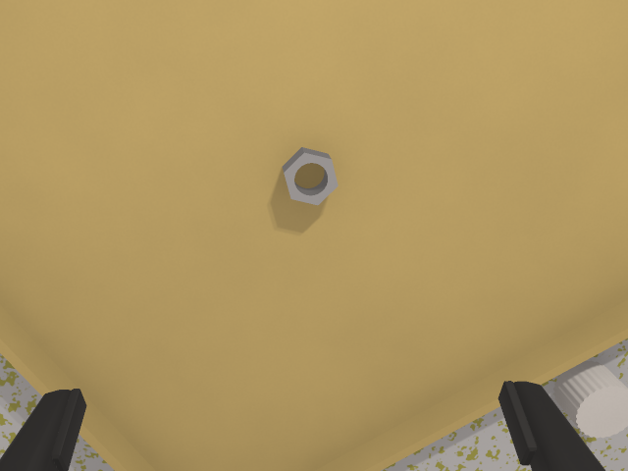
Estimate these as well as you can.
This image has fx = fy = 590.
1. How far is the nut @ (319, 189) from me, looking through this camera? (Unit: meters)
That's 0.197 meters.
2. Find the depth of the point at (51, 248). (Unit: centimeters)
It's about 19.9 centimeters away.
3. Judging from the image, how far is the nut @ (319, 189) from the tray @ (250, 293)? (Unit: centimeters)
Just about 4.7 centimeters.
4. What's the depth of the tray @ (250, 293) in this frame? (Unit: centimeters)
Around 21.4 centimeters.
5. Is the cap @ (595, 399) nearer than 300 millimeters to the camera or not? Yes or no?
Yes
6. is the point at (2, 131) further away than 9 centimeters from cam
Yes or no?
Yes
